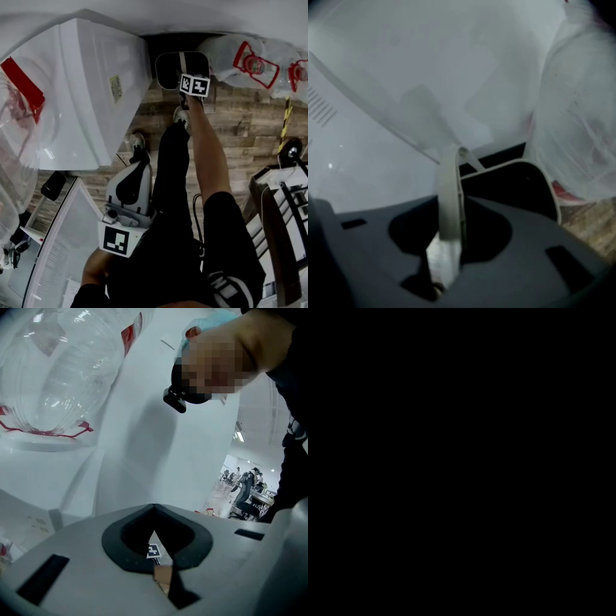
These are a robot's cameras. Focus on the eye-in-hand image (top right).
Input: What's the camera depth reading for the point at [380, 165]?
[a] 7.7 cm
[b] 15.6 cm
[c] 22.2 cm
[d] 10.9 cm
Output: [b] 15.6 cm
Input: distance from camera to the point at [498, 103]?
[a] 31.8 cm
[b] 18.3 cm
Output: [b] 18.3 cm
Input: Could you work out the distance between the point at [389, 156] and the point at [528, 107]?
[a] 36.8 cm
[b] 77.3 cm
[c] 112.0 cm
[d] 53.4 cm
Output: [a] 36.8 cm
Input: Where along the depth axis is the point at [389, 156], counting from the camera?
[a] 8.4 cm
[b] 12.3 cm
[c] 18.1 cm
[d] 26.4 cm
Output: [c] 18.1 cm
